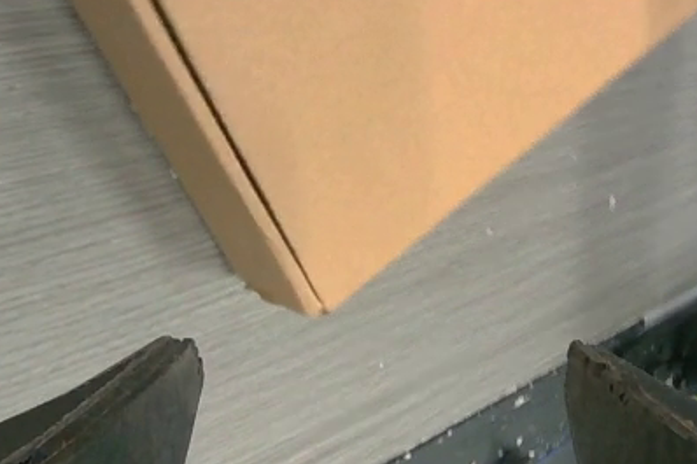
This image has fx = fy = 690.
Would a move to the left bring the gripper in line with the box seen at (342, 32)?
Yes.

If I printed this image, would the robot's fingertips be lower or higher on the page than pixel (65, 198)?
Lower.

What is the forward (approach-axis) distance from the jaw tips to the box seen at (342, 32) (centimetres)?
11.4

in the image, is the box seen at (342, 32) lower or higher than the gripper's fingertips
Higher.

